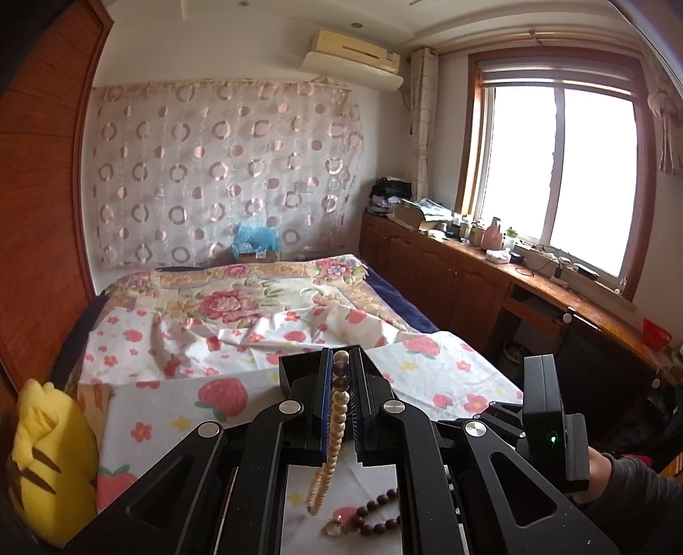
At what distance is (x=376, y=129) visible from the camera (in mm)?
2050

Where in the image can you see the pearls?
(335, 423)

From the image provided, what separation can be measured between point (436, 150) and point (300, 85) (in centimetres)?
127.4

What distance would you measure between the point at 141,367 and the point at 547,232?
2202 millimetres

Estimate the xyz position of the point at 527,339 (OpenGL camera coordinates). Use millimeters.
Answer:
(1261, -332, -1431)

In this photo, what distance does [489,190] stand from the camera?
1759 millimetres

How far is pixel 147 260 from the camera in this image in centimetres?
166.2

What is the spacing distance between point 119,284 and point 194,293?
1.408 feet

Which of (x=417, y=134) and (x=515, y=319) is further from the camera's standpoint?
(x=417, y=134)

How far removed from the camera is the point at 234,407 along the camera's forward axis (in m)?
0.322

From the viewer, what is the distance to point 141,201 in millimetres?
1459

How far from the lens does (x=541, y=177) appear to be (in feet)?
4.315

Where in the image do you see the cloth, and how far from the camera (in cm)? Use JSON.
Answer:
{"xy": [444, 376], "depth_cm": 43.2}

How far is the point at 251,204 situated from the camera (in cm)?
192.3

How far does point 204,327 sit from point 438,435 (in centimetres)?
94.6

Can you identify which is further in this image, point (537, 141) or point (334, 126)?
point (334, 126)

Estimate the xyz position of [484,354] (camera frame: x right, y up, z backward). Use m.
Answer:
(0.875, -0.388, -1.402)

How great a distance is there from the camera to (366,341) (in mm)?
863

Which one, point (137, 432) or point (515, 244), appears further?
point (515, 244)
